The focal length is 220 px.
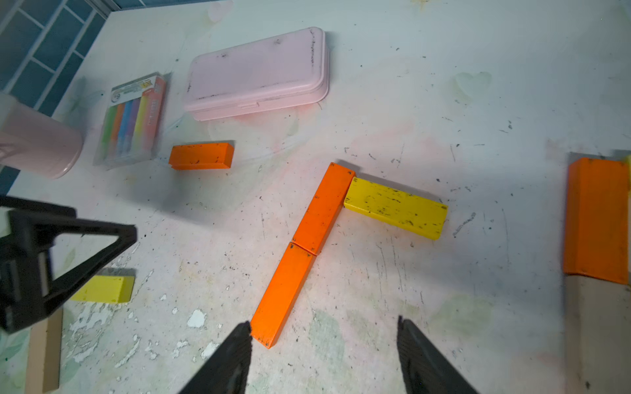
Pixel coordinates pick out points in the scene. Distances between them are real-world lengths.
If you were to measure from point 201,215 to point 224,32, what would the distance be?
0.297 m

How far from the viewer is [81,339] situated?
27.9 cm

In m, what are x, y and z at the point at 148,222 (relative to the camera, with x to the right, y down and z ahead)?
(-0.233, 0.023, 0.303)

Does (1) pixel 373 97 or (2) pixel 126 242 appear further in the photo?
(1) pixel 373 97

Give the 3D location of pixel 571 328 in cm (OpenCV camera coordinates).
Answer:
(18.5, 8.4, 16.1)

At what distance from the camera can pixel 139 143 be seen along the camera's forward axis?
1.066 ft

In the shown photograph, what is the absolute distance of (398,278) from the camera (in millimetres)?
205

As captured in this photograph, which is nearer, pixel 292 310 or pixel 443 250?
pixel 443 250

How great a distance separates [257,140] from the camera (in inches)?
11.57

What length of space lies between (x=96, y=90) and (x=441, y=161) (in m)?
0.600

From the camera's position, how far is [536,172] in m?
0.199

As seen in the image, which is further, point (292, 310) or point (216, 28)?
point (216, 28)

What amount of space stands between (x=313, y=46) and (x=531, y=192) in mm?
265

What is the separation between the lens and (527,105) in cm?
21.6

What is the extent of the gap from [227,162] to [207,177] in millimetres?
40

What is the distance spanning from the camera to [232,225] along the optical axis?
268 millimetres

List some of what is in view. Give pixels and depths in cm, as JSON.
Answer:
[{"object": "yellow block", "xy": [396, 207], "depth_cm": 20.8}, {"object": "pink case", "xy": [256, 73], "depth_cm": 27.7}]

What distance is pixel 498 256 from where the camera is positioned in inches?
7.46
